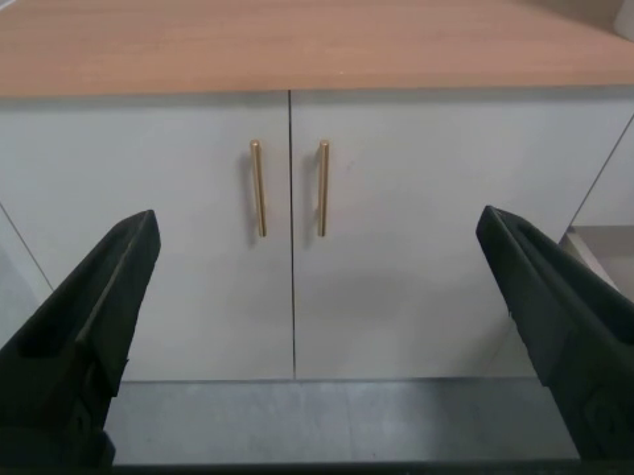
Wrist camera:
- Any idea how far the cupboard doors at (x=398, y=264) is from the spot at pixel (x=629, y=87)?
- 349 mm
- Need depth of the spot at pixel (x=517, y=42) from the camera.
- 522 mm
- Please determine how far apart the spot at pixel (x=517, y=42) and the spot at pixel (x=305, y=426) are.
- 819 mm
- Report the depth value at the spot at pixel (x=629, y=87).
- 484 mm
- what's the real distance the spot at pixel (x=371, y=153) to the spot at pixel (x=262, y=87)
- 155 mm
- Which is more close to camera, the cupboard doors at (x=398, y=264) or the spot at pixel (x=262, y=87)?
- the spot at pixel (x=262, y=87)
